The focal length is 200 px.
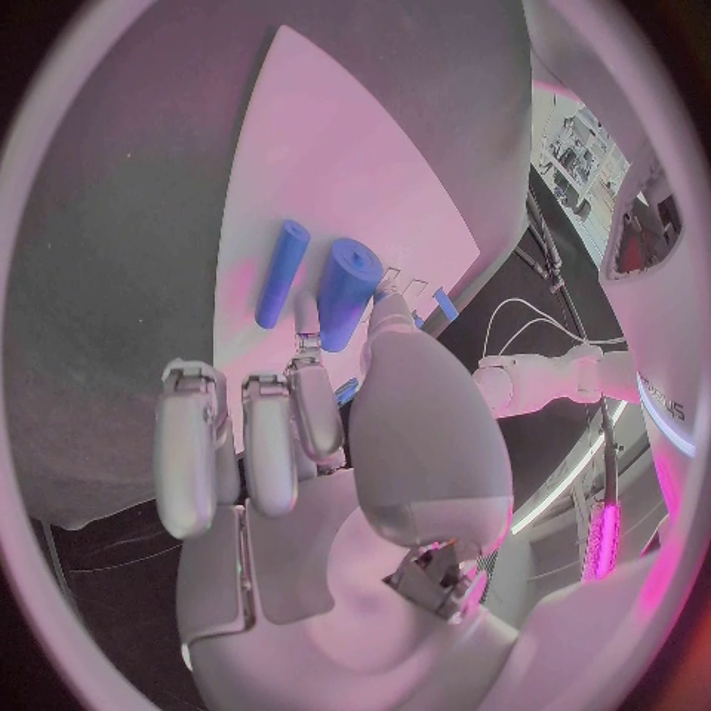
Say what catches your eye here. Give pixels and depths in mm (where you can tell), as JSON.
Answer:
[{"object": "thick blue cylinder", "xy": [350, 294]}, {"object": "thinner blue peg", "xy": [280, 273], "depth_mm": 88}]

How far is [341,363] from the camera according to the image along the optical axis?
0.28 m

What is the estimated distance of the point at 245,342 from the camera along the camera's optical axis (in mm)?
129

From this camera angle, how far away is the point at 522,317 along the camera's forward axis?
1.877ft

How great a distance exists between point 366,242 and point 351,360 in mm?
179

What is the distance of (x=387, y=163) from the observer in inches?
3.50

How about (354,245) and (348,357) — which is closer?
(354,245)

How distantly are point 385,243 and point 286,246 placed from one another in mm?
85

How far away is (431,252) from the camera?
0.19m

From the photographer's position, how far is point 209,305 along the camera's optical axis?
9.4cm

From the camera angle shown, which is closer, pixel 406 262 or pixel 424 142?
pixel 424 142

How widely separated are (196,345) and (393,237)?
14.9 cm

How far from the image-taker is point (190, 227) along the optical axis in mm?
61

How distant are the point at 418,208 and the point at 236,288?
0.430ft

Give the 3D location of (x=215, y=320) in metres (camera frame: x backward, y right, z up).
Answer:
(-0.099, -0.076, 0.015)

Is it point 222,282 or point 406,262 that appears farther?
point 406,262

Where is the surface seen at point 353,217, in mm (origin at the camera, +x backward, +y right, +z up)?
(-106, 3, 64)

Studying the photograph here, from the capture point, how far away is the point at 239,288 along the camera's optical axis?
9.5 cm
